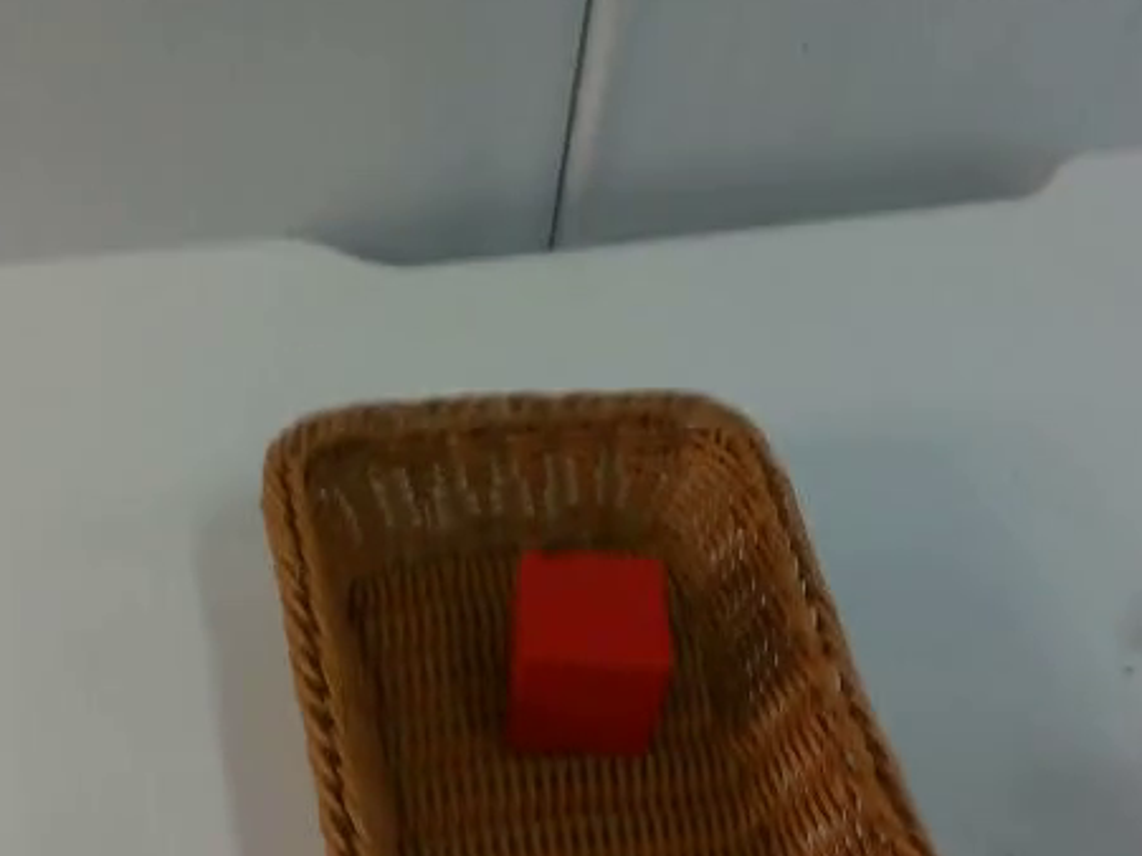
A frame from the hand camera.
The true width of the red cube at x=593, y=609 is 5.1 centimetres.
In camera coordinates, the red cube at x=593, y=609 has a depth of 52.1 centimetres.
